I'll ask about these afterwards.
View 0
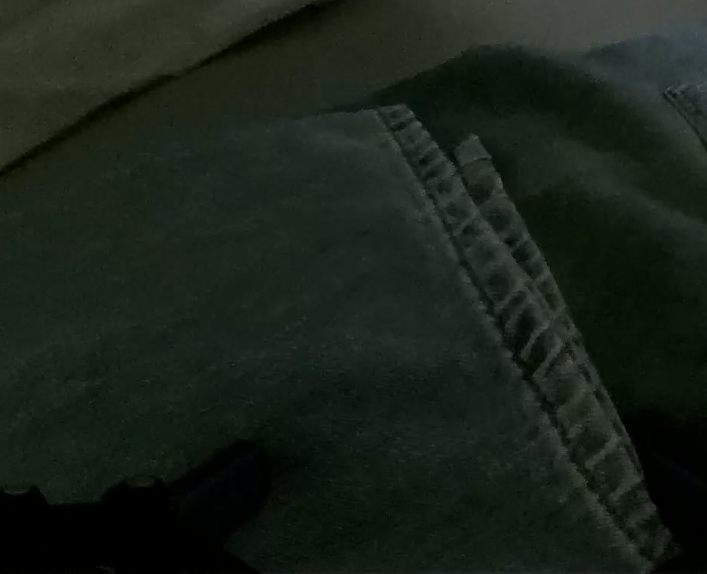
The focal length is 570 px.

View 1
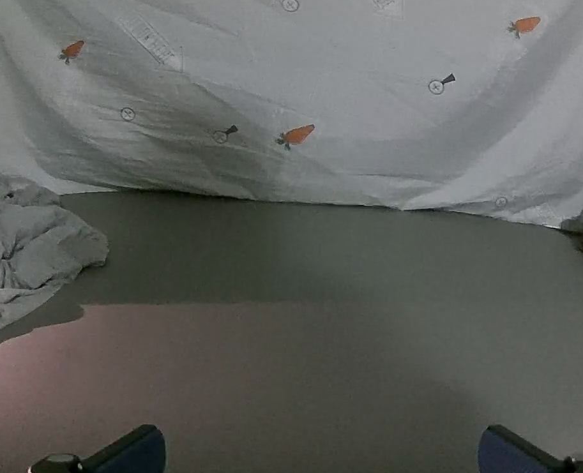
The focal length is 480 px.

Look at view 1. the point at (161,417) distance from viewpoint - 429 millimeters.
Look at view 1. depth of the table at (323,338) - 560 millimeters.
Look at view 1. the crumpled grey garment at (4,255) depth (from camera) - 607 millimeters.
